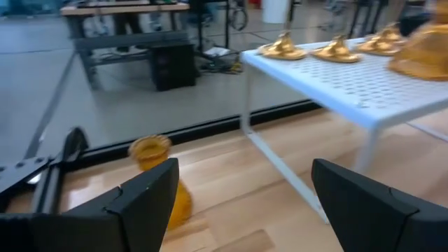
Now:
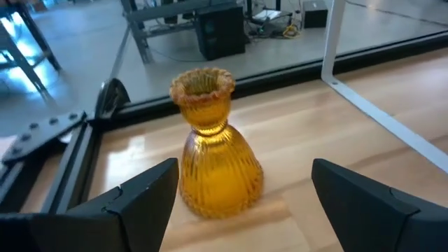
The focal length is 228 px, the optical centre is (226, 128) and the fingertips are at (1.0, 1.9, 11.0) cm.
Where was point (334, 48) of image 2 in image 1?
[249, 107]
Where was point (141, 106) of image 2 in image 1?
[100, 151]
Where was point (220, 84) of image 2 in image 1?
[161, 148]
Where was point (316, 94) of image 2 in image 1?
[236, 140]
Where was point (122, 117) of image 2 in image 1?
[84, 160]
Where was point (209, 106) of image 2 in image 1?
[154, 162]
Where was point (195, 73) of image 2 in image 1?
[146, 139]
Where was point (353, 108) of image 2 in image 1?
[258, 151]
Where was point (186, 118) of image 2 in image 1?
[139, 169]
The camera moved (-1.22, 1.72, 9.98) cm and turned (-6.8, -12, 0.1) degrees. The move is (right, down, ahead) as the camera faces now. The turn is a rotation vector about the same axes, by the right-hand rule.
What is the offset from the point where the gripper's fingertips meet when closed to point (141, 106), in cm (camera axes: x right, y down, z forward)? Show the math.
Same point in image 1: (100, 151)
Lens distortion: small, but the shift is too small to rely on once the turn is undone
Depth by eye ≈ 26.2 cm
Right of the camera = (x - centre x) × depth / focal length = (141 - 226) × 26.2 / 228 = -9.8 cm
Down from the camera = (y - centre y) × depth / focal length = (106 - 128) × 26.2 / 228 = -2.5 cm
From the fingertips = (right, down, depth) - fingertips = (-9.8, -2.5, 26.2) - (1.0, 1.9, 11.0) = (-10.8, -4.4, 15.2) cm
Between the fingers? no
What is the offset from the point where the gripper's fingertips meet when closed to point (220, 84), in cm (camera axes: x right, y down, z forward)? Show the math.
Same point in image 1: (161, 148)
Lens distortion: small
Corrected for the turn = (161, 148) rotated by (6.8, 12, -0.1) degrees = (211, 121)
Disparity in y = 121 - 84 = 37 px
Pixels from centre = 121 - 128 = -7 px
Depth = (focal length × move down - pixels from centre × move ahead) / disparity = (228 × 1.72 - (-7) × 9.98) / 37 = (392.16 - (-69.86)) / 37 = 462.02 / 37 = 12.5 cm
Right of the camera = (x - centre x) × depth / focal length = (220 - 226) × 12.5 / 228 = -0.3 cm
Down from the camera = (y - centre y) × depth / focal length = (84 - 128) × 12.5 / 228 = -2.4 cm
From the fingertips = (right, down, depth) - fingertips = (-0.3, -2.4, 12.5) - (1.0, 1.9, 11.0) = (-1.3, -4.3, 1.5) cm
Between the fingers? no
